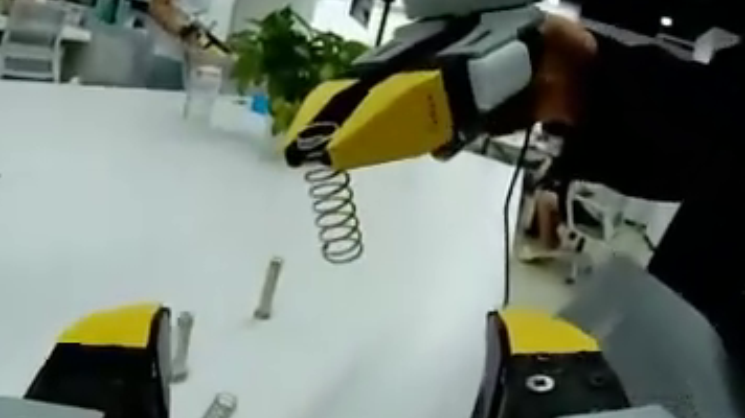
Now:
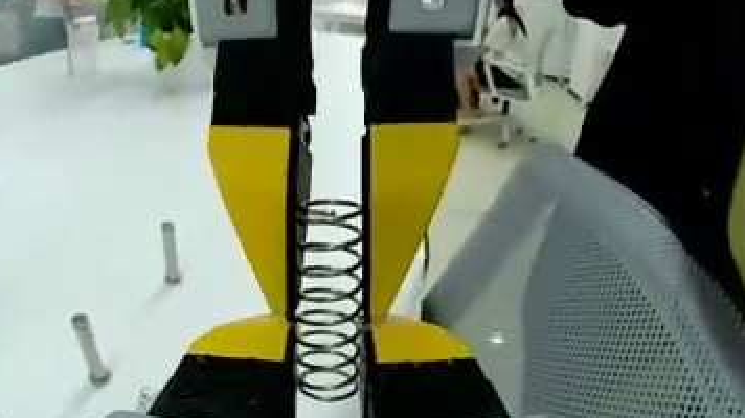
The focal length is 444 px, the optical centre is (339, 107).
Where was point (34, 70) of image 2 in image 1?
[151, 99]
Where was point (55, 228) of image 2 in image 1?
[155, 241]
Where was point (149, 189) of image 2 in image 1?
[247, 236]
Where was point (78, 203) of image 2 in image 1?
[180, 227]
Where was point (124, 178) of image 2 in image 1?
[227, 219]
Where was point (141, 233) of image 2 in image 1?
[237, 268]
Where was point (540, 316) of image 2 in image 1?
hidden
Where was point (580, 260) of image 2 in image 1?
[635, 355]
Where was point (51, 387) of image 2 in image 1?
hidden
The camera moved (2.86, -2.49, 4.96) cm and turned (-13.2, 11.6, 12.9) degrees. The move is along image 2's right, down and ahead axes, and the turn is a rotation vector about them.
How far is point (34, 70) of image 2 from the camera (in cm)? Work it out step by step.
Match in image 1: (151, 99)
Lens distortion: too large to triangulate
Estimated depth ≈ 101.5 cm
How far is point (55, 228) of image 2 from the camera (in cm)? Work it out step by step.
Match in image 1: (155, 241)
Lens distortion: too large to triangulate
Estimated depth ≈ 38.5 cm
